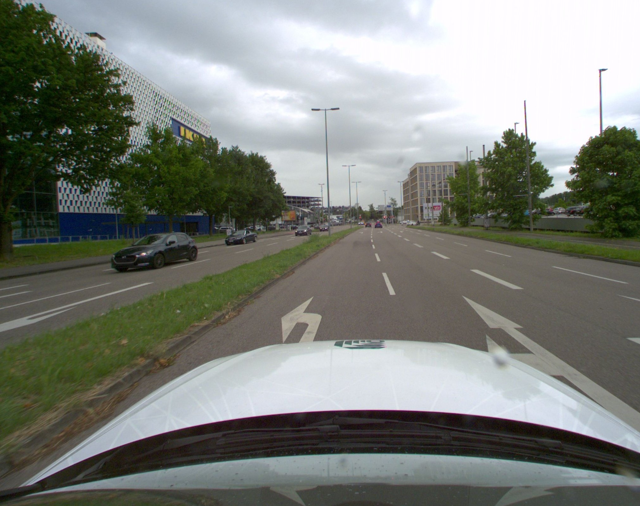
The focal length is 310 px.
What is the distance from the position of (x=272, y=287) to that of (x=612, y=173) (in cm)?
2056

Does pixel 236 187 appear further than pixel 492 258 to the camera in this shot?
Yes

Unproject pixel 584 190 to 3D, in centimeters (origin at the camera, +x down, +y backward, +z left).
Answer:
(-364, -1651, -1595)

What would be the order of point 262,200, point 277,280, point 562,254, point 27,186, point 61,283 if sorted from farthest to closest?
point 262,200 → point 27,186 → point 562,254 → point 61,283 → point 277,280

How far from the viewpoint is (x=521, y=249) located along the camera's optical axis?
48.7 feet

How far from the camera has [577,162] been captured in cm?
1700

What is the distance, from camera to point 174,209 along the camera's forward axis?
43674 millimetres

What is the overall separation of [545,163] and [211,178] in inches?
1600

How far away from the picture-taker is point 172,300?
5616 mm

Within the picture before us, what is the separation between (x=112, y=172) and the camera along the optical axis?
2352 cm

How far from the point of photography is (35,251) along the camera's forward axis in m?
23.8

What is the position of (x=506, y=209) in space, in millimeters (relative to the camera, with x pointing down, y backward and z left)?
(-4243, -28735, -18807)

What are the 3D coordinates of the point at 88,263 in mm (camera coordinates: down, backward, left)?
(439, -18154, 12180)

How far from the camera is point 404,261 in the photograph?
38.1ft

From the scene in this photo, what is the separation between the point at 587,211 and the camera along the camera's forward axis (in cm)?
1711

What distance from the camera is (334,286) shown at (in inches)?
290

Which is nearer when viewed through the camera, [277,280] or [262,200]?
[277,280]

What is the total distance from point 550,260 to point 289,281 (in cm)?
960

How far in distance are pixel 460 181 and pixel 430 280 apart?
43.1 meters

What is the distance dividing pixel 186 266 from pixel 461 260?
35.2ft

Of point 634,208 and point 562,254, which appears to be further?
point 634,208

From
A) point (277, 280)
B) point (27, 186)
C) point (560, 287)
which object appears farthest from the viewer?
point (27, 186)

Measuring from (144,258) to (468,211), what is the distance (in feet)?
139
